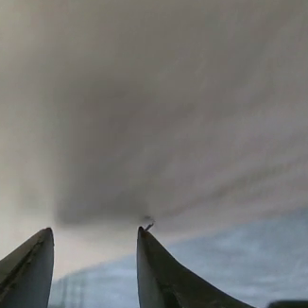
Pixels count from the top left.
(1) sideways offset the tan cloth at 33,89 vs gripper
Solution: 0.012 m to the left to line up with the tan cloth at 33,89.
